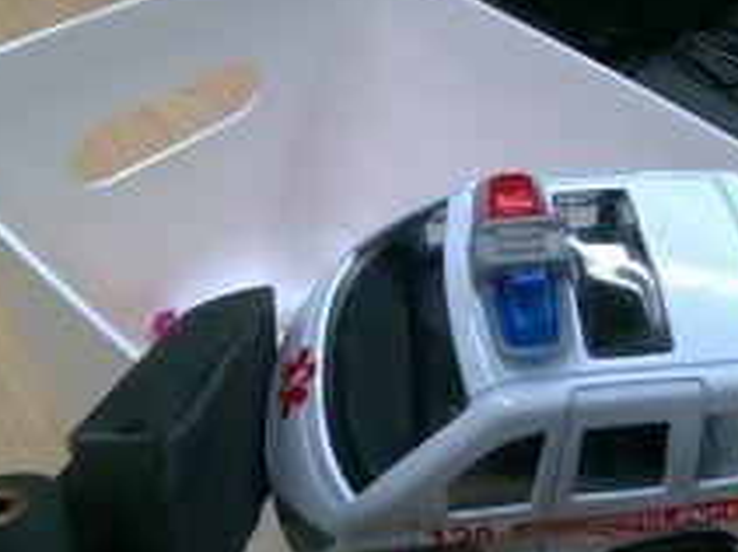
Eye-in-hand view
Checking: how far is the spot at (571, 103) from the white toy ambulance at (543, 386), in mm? 220 mm.
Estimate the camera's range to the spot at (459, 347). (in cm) 8 cm.
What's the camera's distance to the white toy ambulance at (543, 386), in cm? 7 cm.
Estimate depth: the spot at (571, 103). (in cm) 27 cm.
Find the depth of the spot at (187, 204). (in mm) 323 mm.
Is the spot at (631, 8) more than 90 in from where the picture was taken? Nope.
